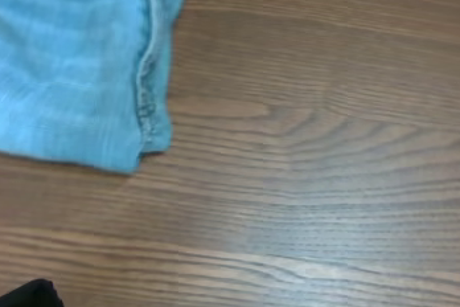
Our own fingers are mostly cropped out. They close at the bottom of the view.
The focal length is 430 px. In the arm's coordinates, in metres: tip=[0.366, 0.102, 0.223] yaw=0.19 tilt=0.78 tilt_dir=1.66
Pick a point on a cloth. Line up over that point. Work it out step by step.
Cloth: pixel (12, 53)
Spot straight below the gripper: (228, 296)
Offset right in the image: about -0.172 m
Offset up in the image: about 0.172 m
Image right, in the arm's axes = (cos(yaw), sin(yaw)) = (cos(0.19), sin(0.19)) = (0.982, 0.189)
Image up, in the arm's axes = (-sin(yaw), cos(yaw)) = (-0.189, 0.982)
Move = offset right * image right + offset up * image up = -0.172 * (0.982, 0.189) + 0.172 * (-0.189, 0.982) = (-0.201, 0.136) m
Target = tip + move = (0.366, 0.102) + (-0.201, 0.136) = (0.165, 0.238) m
Distance to move = sqrt((-0.201)^2 + 0.136^2) = 0.243 m
Lined up to begin with (within 0.02 m)? 0.243 >= 0.02, so no
